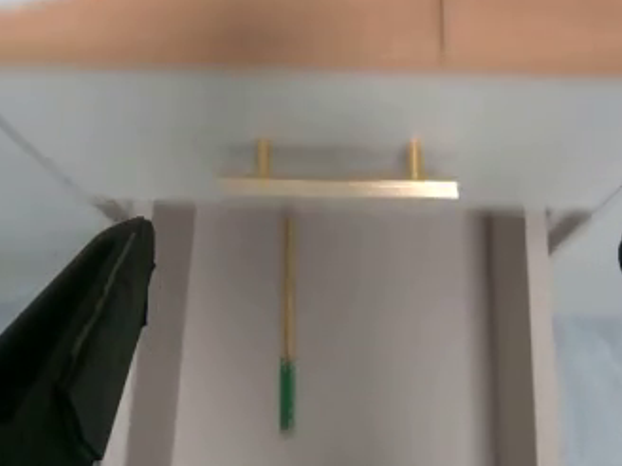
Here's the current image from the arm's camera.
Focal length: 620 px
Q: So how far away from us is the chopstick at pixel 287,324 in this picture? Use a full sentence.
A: From the lens, the chopstick at pixel 287,324 is about 64.9 centimeters away.
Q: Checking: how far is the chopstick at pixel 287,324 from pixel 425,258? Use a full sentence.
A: The real-world distance between the chopstick at pixel 287,324 and pixel 425,258 is approximately 15.9 centimeters.
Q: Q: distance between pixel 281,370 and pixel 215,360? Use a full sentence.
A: Pixel 281,370 and pixel 215,360 sit about 6.8 centimeters from each other.
